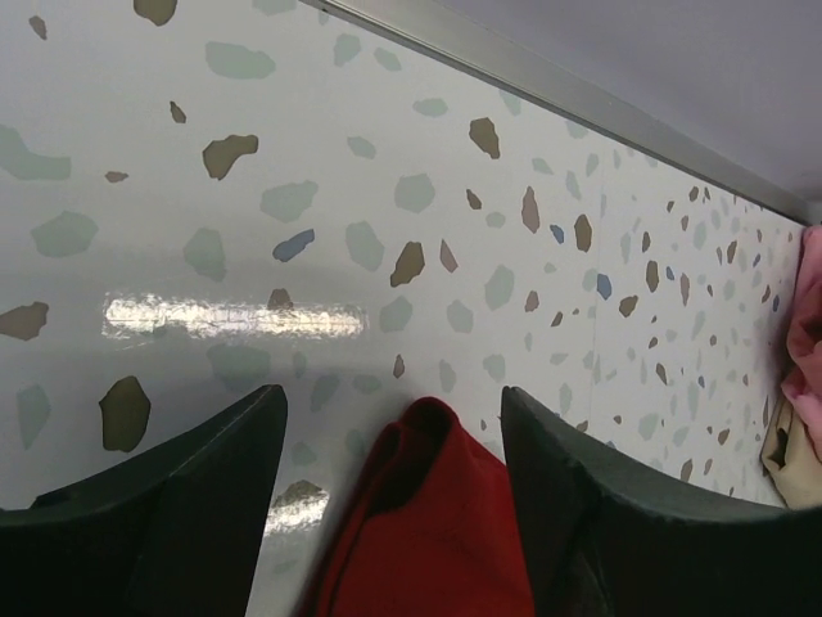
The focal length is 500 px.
L/R of the cloth at x=427, y=545 w.r.t. gripper:
Right
distance camera to the cloth at x=427, y=545:
181 millimeters
